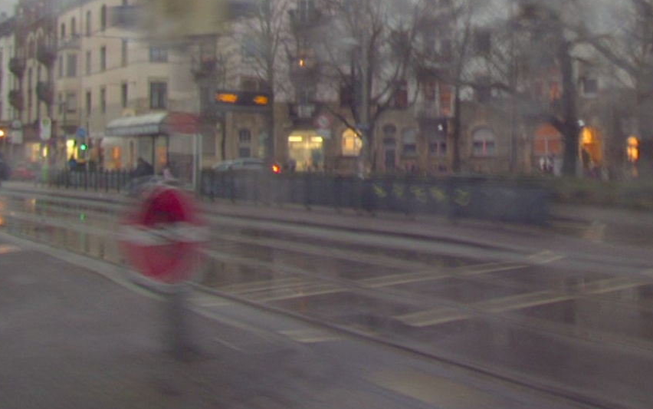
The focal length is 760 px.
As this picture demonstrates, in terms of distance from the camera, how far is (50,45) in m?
79.8

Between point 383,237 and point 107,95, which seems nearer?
point 383,237

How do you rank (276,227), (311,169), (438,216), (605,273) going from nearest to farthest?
(605,273) → (438,216) → (276,227) → (311,169)

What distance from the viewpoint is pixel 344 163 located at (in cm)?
5817

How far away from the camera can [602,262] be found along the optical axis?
10.9 meters

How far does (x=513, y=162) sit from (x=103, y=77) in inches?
1446

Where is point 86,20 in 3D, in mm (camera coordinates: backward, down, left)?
(-69701, -15846, 20846)

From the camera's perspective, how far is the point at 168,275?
27.2 m

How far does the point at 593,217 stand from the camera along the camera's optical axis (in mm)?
21624

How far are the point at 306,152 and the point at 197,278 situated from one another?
110 feet

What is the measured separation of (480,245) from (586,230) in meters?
7.42

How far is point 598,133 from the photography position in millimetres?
46514

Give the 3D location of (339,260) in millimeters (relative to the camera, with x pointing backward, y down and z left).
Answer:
(-12527, 870, -260)

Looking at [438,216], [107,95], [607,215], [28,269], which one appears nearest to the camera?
[28,269]

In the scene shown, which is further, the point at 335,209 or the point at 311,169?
the point at 311,169

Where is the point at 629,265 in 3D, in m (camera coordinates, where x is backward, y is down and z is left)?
(-10.46, 0.86, -4.30)

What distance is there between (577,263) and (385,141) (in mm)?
46361

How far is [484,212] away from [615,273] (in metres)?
4.82

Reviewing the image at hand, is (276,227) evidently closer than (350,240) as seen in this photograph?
No

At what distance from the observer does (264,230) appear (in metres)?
18.5

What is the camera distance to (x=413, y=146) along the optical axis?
5606 centimetres

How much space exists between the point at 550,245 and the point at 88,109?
62574 mm

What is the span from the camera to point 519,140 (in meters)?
50.9
